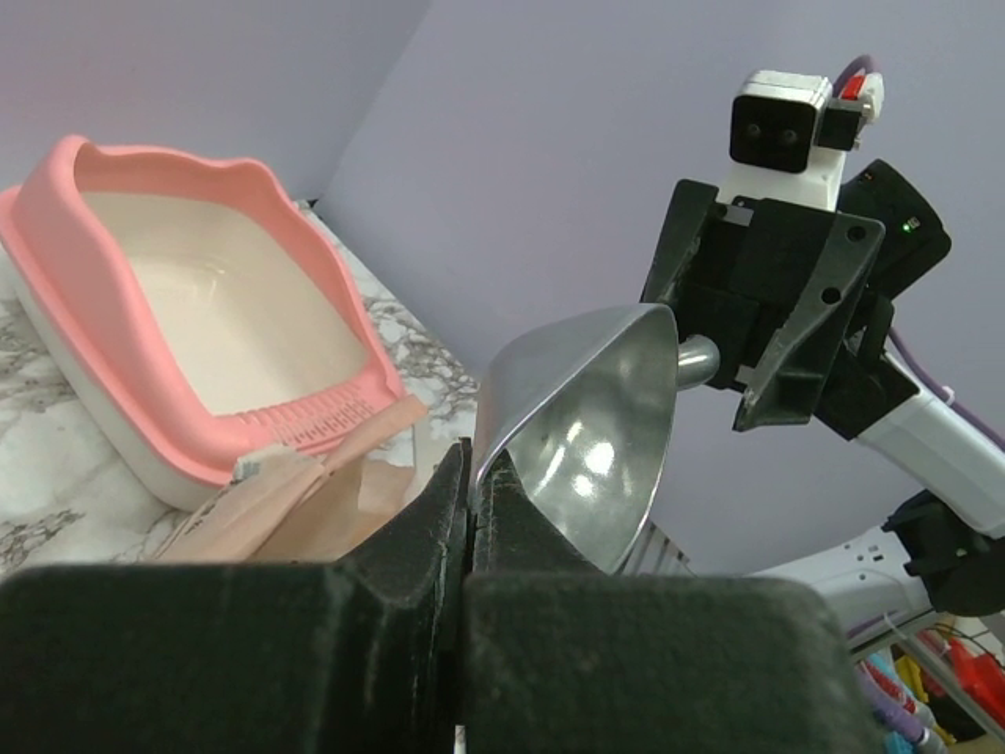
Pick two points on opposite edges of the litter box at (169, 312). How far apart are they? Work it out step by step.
Physical size ~ 28.2 cm
Endpoints: (68, 380), (307, 221)
Apparent size = sqrt((307 - 68)**2 + (380 - 221)**2) = 287 px
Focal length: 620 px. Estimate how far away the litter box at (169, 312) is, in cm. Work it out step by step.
Depth = focal length * physical size / apparent size = 620 * 28.2 / 287 = 60.9 cm
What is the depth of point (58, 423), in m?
0.50
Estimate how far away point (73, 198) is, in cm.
47.0
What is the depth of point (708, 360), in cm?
28.0
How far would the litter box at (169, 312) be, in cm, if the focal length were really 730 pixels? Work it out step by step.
Depth = focal length * physical size / apparent size = 730 * 28.2 / 287 = 71.7 cm
